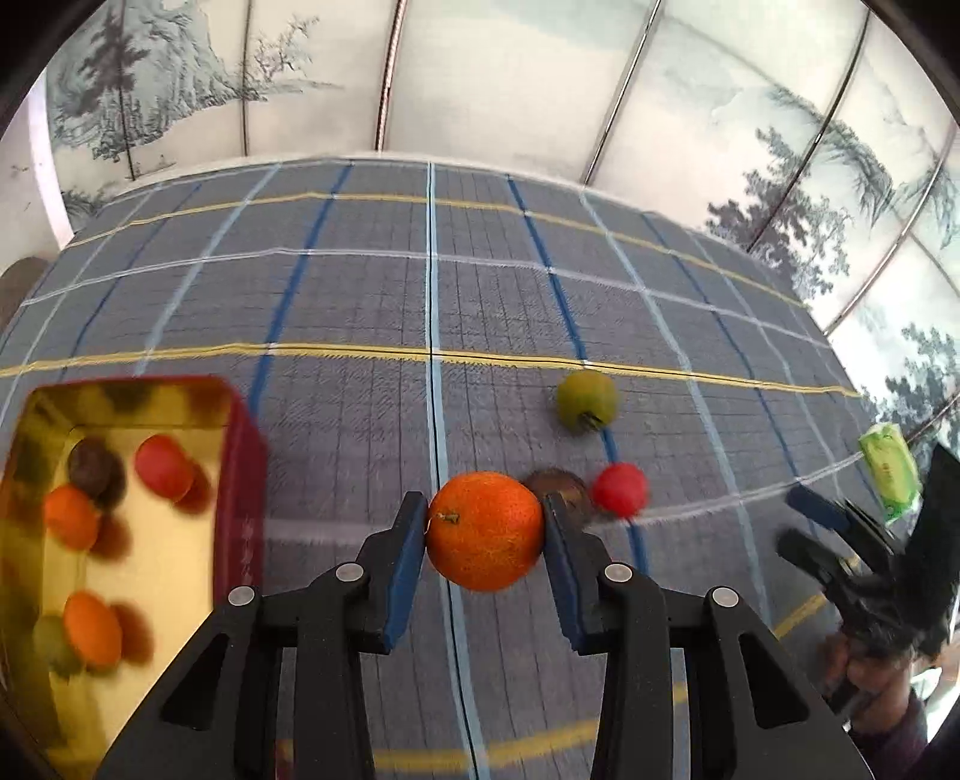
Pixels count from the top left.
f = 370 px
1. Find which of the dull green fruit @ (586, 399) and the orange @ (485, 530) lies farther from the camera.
the dull green fruit
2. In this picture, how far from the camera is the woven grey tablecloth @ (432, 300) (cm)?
roughly 25.2 cm
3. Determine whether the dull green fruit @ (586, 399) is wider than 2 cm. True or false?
true
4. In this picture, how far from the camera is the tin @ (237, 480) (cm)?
roughly 12.0 cm
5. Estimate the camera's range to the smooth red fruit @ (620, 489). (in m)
roughly 0.172 m
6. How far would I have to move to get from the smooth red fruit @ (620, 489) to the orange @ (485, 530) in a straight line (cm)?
roughly 10.0 cm
